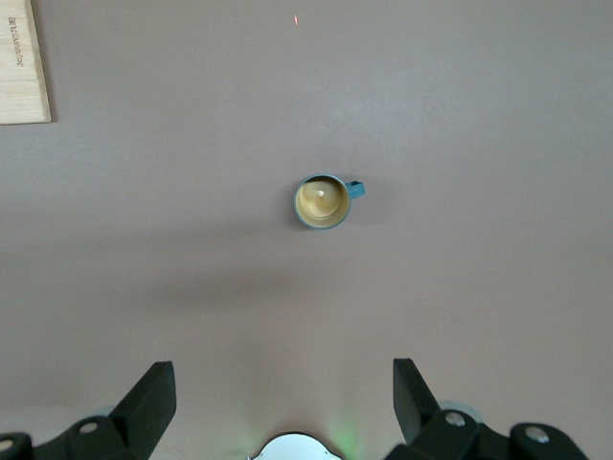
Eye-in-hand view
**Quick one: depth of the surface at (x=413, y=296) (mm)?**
Approx. 657 millimetres

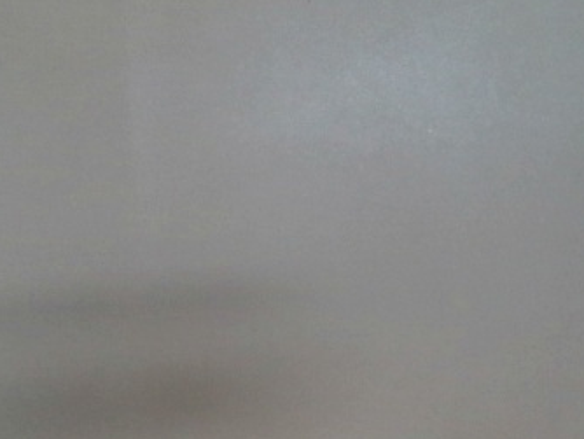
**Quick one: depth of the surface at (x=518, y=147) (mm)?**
Approx. 627 millimetres

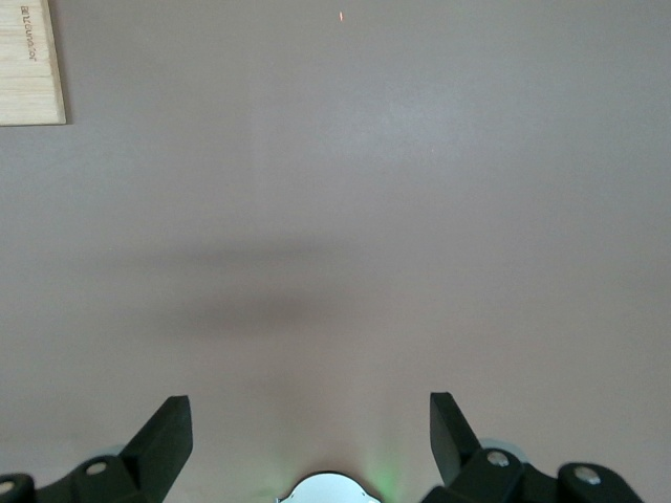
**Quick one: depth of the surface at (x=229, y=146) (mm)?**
Approx. 609 millimetres

